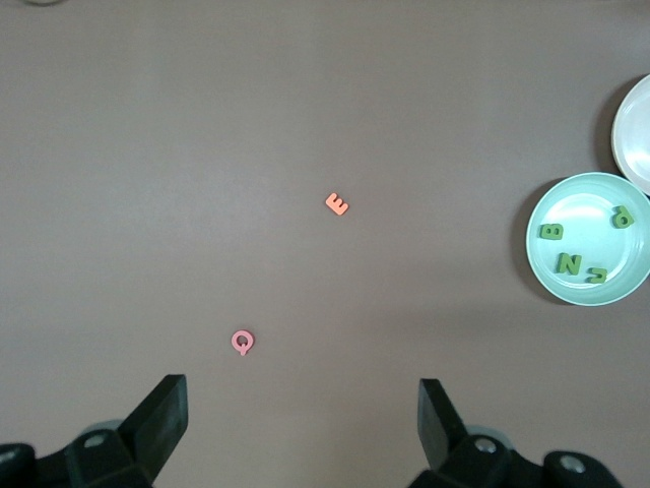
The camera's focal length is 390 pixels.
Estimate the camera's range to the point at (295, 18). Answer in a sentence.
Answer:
It's roughly 592 mm from the lens.
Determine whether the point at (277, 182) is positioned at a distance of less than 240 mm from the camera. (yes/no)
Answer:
no
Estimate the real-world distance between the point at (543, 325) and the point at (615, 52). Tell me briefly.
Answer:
Around 429 mm.
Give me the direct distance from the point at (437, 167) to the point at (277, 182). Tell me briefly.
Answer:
Close to 245 mm.
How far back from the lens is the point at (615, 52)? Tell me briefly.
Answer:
591 mm or so.
